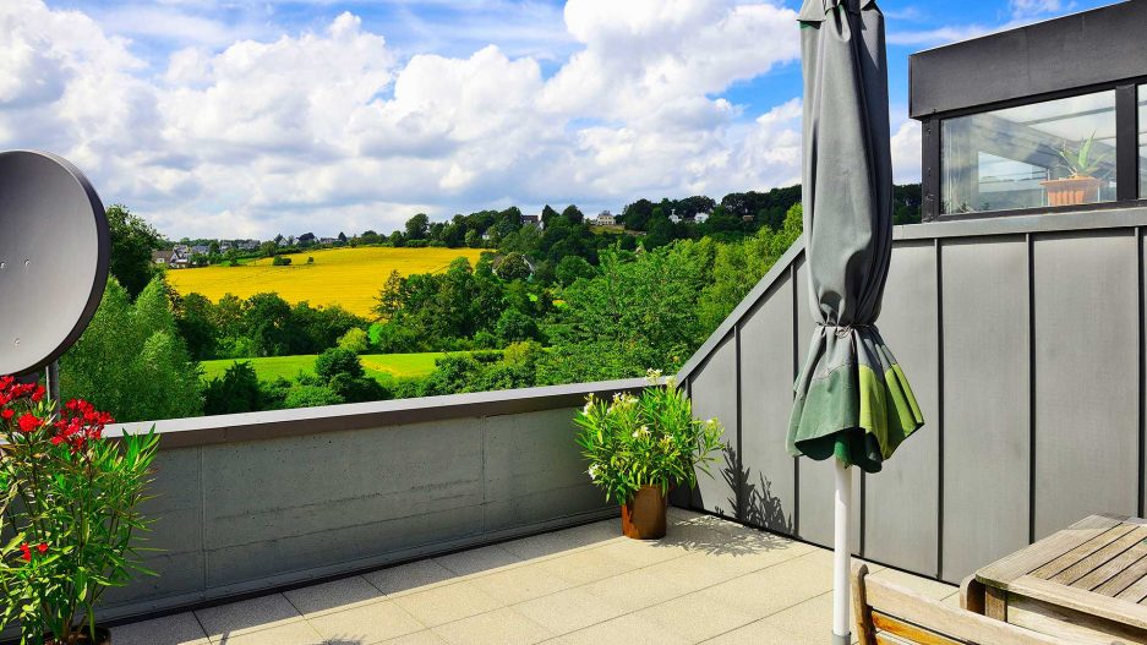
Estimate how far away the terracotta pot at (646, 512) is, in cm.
487.5
